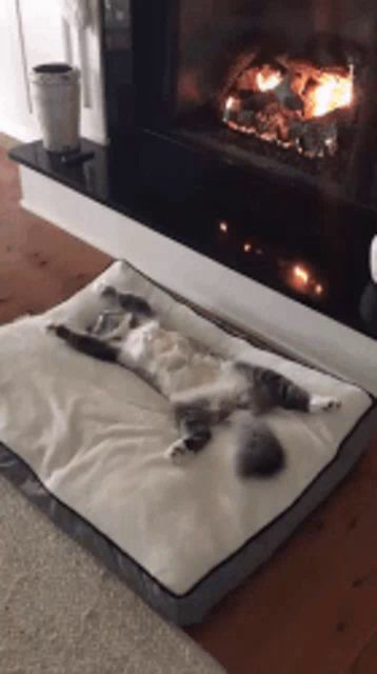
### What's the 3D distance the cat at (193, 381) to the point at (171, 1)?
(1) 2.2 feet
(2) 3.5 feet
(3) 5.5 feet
2

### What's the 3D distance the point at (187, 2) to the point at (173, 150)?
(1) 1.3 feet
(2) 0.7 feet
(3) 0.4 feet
1

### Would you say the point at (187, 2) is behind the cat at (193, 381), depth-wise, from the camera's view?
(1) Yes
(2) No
1

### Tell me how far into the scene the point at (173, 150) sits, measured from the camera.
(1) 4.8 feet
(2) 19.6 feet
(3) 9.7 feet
3

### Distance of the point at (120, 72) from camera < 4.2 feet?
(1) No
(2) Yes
1

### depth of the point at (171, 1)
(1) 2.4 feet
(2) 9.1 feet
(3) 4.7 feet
2

